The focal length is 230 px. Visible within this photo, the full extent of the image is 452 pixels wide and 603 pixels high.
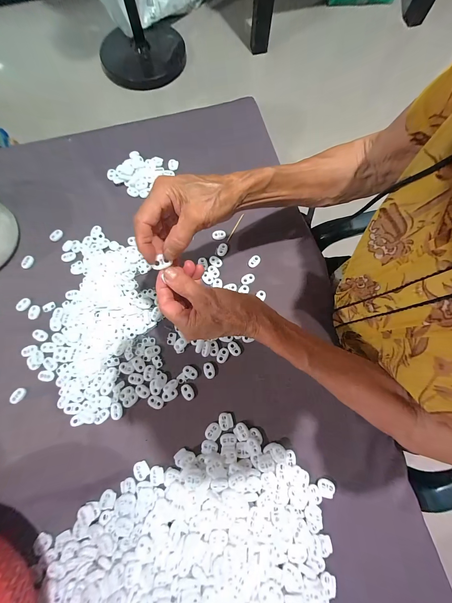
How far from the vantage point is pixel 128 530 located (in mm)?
287

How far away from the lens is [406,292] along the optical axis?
246 mm

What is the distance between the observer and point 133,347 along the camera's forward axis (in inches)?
13.71

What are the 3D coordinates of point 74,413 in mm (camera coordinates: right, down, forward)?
(-207, 154, 322)

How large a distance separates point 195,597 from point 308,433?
8.48 inches

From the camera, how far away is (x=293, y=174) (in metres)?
0.272

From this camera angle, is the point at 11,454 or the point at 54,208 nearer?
the point at 11,454

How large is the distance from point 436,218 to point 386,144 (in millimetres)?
109

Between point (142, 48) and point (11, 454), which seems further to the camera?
point (142, 48)

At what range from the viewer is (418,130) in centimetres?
22.7

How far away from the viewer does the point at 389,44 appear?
1472 mm

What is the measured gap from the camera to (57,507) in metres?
0.301

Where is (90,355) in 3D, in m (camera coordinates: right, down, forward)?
(-0.195, 0.077, 0.339)

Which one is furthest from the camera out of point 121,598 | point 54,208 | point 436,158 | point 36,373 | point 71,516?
point 54,208

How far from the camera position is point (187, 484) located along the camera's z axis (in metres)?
0.294

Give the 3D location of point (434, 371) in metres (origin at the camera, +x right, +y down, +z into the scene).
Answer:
(0.180, 0.061, 0.203)

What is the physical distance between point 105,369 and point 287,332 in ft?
0.870

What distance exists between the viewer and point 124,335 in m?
0.349

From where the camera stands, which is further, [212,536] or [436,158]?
[212,536]

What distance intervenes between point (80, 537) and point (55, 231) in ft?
1.418

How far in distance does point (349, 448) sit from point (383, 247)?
27.3 centimetres

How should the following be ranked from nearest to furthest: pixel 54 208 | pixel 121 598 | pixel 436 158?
pixel 436 158 → pixel 121 598 → pixel 54 208

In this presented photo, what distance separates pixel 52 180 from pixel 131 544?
56.2 centimetres
